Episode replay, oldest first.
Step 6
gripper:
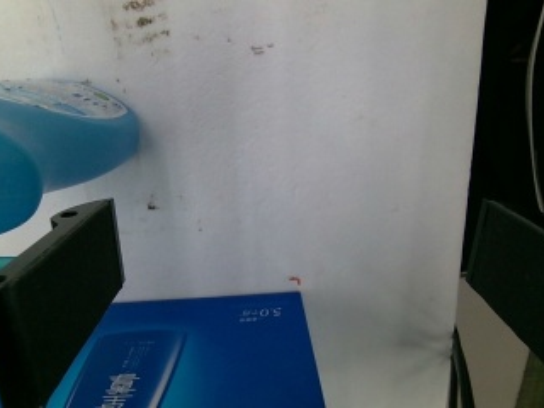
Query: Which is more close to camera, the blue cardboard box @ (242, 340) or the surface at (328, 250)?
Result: the blue cardboard box @ (242, 340)
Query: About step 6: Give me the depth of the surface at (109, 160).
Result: 219 millimeters
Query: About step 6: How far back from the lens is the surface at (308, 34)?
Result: 263 millimeters
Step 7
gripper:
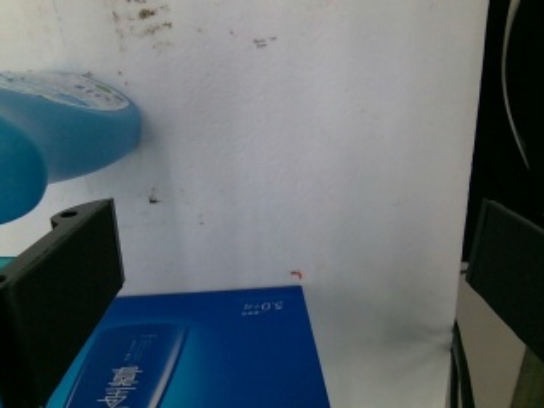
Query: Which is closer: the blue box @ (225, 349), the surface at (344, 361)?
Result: the blue box @ (225, 349)
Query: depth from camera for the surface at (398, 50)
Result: 271 millimeters
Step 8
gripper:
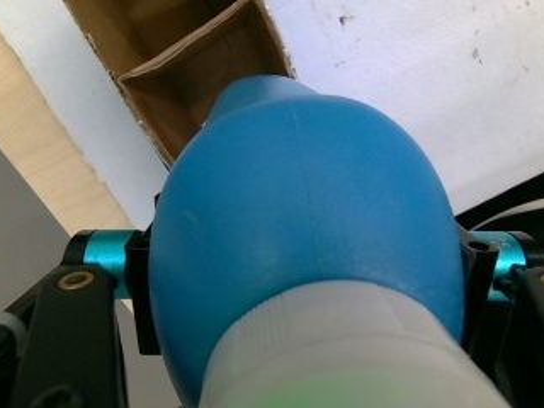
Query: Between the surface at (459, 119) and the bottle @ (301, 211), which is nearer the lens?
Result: the bottle @ (301, 211)
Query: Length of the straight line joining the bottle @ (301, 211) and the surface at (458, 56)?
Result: 402 millimeters
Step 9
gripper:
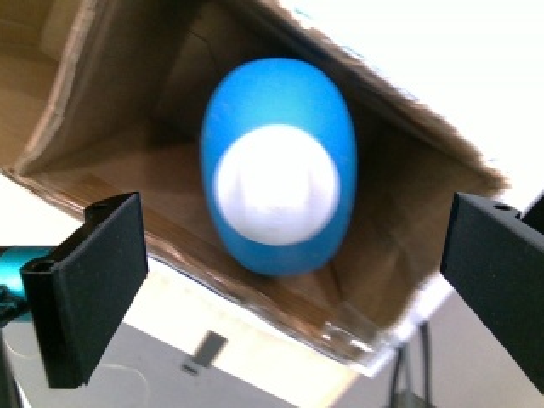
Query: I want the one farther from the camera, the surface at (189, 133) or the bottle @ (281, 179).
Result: the surface at (189, 133)
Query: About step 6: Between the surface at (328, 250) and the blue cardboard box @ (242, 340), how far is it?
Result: 105 millimeters
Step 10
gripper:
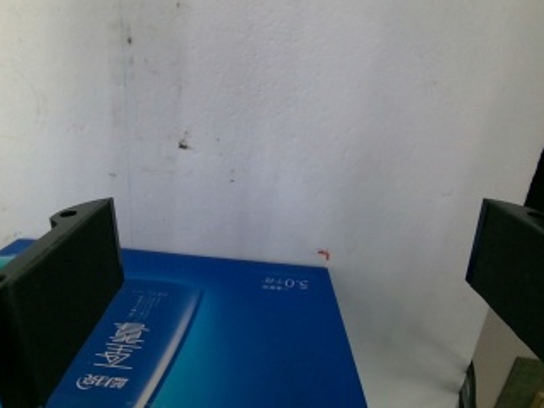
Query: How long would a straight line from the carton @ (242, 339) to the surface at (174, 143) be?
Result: 142 millimeters
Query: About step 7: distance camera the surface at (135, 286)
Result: 318 millimeters
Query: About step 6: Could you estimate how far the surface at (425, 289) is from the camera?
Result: 336 millimeters
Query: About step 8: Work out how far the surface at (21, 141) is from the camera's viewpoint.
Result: 398 millimeters
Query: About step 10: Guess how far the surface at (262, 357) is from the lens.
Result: 194 millimeters
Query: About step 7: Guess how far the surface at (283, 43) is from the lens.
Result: 264 millimeters
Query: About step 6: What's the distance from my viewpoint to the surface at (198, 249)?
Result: 309 millimeters
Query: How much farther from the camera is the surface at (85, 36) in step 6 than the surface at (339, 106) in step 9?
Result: 132 millimeters
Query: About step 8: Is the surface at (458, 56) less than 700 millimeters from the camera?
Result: yes
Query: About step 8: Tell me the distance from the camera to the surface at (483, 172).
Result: 432 millimeters
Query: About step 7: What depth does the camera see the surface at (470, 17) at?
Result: 267 millimeters
